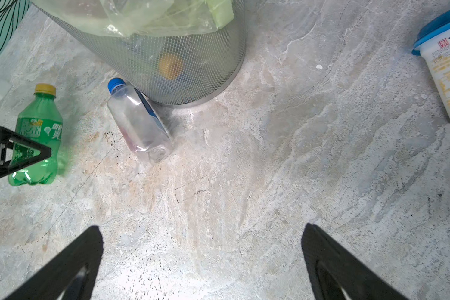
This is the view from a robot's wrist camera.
1. Need the left-right offset of the bin at pixel (201, 46) wrt the fingertips.
From here, 0.4 cm to the right.
2. Need the left-right offset of the green bottle at pixel (38, 133) wrt the fingertips.
From here, 25.1 cm to the left.
3. I want to point straight at the bin at pixel (201, 46). In my camera view, up or down?
It's up.
4. Give the along-axis distance from the fingertip plane to the green bottle at pixel (38, 133).
About 21.6 cm.
